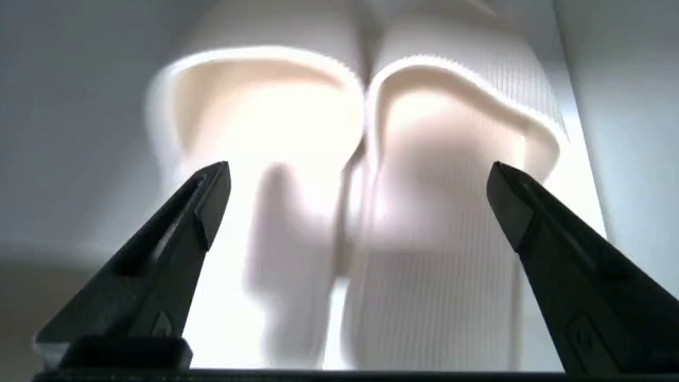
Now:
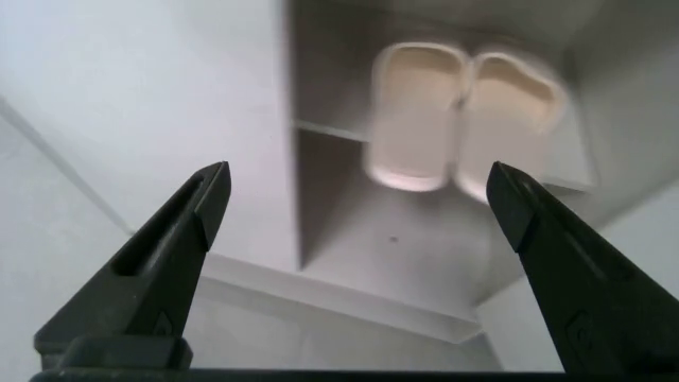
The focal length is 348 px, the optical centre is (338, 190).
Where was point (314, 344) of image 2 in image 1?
out of view
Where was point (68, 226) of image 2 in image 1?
out of view
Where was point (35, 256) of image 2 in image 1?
out of view
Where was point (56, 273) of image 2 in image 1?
out of view
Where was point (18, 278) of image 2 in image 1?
out of view
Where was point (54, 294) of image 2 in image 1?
out of view
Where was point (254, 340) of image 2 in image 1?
out of view
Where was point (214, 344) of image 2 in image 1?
out of view
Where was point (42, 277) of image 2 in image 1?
out of view
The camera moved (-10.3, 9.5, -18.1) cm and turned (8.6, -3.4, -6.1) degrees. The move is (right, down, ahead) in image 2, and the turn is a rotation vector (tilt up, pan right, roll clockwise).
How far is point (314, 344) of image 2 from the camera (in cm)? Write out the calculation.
Same point in image 1: out of view, so can't triangulate
Depth ≈ 54.6 cm
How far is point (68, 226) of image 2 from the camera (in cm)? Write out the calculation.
Same point in image 1: out of view, so can't triangulate
Depth ≈ 65.2 cm
